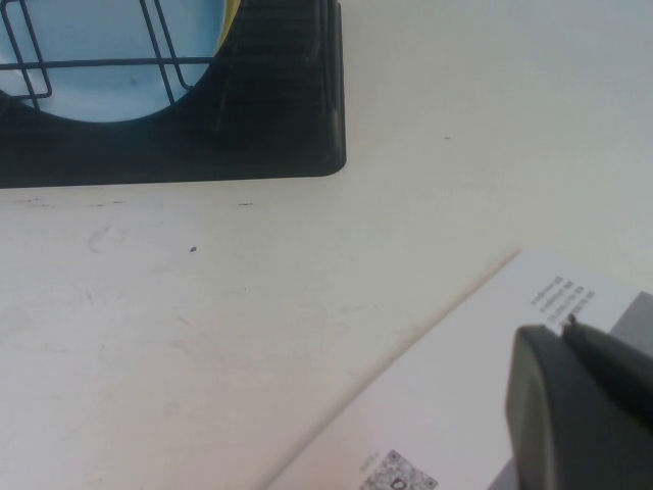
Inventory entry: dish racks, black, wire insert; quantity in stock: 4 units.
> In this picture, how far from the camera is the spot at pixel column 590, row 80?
0.464 m
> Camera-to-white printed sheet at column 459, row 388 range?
0.263 m
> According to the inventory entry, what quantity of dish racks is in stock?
4 units
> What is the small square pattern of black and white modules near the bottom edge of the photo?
A QR code
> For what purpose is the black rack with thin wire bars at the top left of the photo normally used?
It is normally used to hold washed dishes while they drain and dry.
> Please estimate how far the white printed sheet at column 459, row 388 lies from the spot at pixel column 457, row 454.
0.034 m
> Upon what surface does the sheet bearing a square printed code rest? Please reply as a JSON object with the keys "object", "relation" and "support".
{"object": "printed sheet", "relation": "on", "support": "pale tabletop"}
